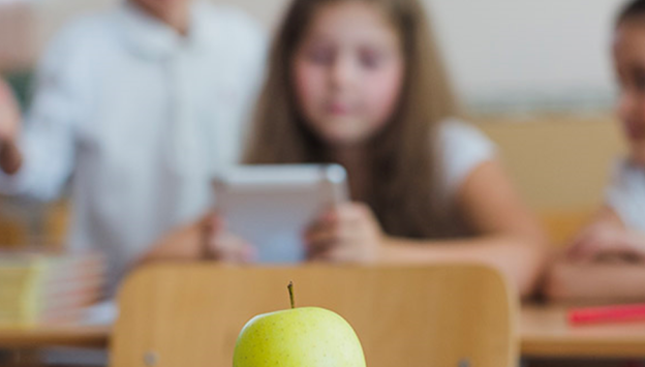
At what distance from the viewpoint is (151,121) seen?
8.20ft

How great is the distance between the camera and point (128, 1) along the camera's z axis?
98.1 inches

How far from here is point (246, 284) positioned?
47.6 inches

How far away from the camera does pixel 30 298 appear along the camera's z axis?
5.28ft

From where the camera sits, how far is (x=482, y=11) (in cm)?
331

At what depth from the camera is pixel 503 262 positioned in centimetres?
172

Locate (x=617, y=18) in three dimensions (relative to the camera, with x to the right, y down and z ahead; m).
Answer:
(0.54, -0.30, 2.03)

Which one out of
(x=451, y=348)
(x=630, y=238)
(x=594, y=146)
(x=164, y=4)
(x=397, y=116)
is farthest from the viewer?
(x=594, y=146)

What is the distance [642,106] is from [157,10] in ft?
3.56

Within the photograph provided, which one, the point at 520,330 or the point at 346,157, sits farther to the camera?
the point at 346,157

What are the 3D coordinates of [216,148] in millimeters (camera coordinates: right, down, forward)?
(-240, -80, 2544)

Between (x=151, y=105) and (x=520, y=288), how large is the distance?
1.09 m

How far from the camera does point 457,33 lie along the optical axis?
334cm

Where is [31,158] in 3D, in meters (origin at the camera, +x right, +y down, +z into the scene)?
(-0.58, -0.05, 2.25)

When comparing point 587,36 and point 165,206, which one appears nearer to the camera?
point 165,206

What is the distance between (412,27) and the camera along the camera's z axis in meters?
2.05

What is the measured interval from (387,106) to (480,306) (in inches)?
37.3

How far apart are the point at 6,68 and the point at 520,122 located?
1.88 meters

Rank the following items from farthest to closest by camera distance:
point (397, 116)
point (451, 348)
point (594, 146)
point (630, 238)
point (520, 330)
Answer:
point (594, 146) > point (397, 116) > point (630, 238) > point (520, 330) > point (451, 348)

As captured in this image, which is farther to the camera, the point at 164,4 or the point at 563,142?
the point at 563,142

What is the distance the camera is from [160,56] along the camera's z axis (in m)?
2.49

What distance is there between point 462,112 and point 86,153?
86 centimetres

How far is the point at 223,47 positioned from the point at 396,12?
646mm
